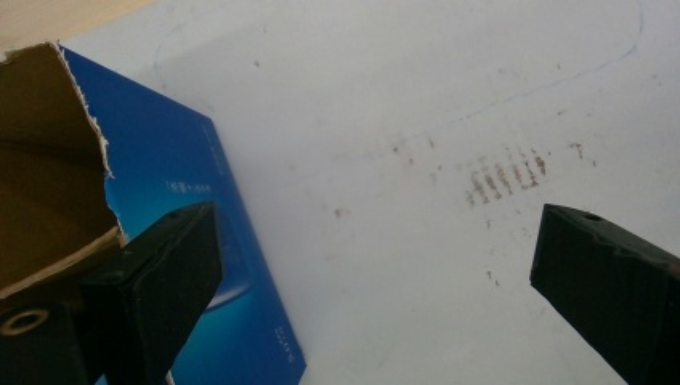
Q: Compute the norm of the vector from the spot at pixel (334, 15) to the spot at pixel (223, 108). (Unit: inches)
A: around 5.2 inches
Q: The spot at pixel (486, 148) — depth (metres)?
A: around 0.302 metres
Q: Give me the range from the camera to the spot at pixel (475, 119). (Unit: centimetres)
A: around 30.3 centimetres
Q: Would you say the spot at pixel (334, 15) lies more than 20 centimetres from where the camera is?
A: yes
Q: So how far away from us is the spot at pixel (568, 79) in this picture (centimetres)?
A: around 29.5 centimetres
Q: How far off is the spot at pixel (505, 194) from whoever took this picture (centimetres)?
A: around 30.1 centimetres
